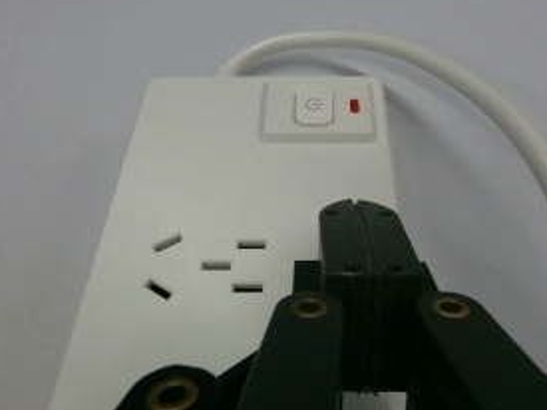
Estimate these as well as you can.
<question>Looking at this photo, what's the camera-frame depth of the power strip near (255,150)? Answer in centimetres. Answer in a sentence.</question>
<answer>Along the camera's viewing axis, the power strip near (255,150) is 13.7cm out.</answer>
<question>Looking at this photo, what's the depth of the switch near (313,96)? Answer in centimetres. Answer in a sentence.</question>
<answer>Along the camera's viewing axis, the switch near (313,96) is 14.8cm out.</answer>
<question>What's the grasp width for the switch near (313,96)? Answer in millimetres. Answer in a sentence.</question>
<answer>A gripper closing on the switch near (313,96) needs an opening of about 13mm.</answer>
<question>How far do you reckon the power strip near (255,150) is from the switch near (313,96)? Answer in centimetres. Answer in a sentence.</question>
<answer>The vector from the power strip near (255,150) to the switch near (313,96) has a length of 2.9cm.</answer>
